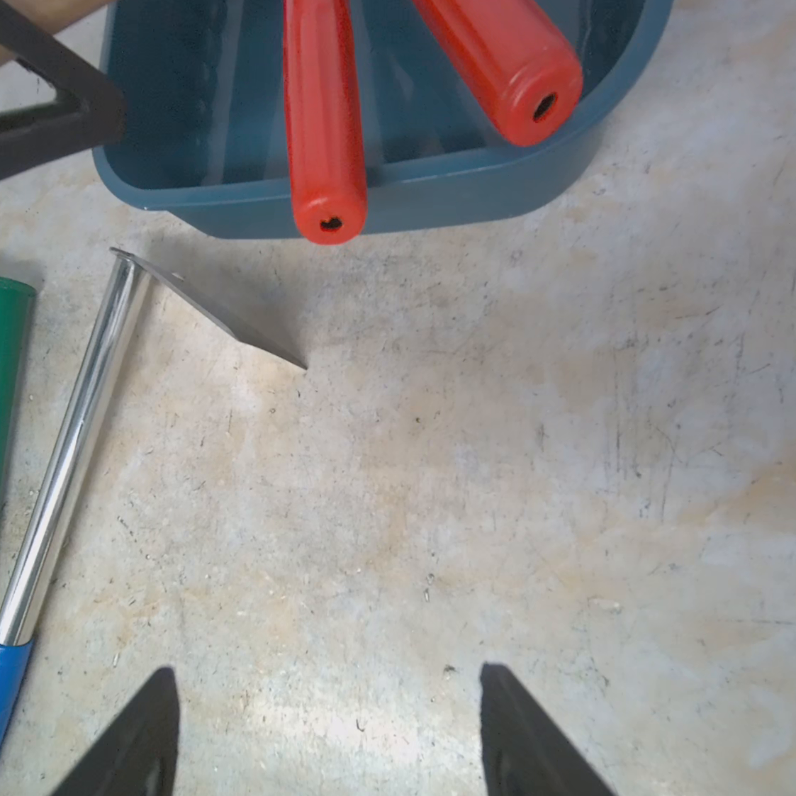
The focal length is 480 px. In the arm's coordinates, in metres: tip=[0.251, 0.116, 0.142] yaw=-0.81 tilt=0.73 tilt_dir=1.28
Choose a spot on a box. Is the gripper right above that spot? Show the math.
Box: at (434, 187)
Where the gripper would land: (454, 568)
Gap right in the image ≈ 0.008 m, ignoring height (the point only appears left of the landing spot because of the viewpoint)
Gap up in the image ≈ 0.135 m
Image right, in the arm's axes = (cos(yaw), sin(yaw)) = (cos(-0.81), sin(-0.81)) = (0.689, -0.724)
Image up, in the arm's axes = (-sin(yaw), cos(yaw)) = (0.724, 0.689)
Move = gap right × image right + gap up × image up = 0.008 × (0.689, -0.724) + 0.135 × (0.724, 0.689) = (0.103, 0.087) m
Goal = tip + move = (0.251, 0.116) + (0.103, 0.087) = (0.354, 0.203) m
Distance to move = √(0.103² + 0.087²) = 0.135 m
Lined up (within 0.02 m)? 0.135 ≥ 0.02, so no
